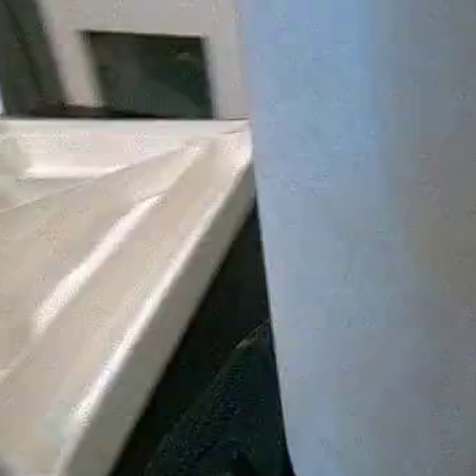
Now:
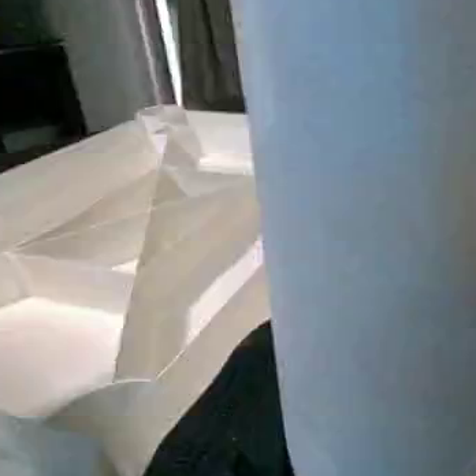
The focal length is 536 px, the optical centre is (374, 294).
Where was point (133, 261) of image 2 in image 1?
out of view
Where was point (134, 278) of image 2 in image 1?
out of view
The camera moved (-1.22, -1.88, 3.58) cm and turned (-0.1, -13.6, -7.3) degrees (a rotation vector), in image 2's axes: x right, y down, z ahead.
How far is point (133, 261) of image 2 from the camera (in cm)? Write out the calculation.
In image 1: out of view, so can't triangulate
Depth ≈ 28.4 cm
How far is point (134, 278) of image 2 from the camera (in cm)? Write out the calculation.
In image 1: out of view, so can't triangulate
Depth ≈ 25.6 cm
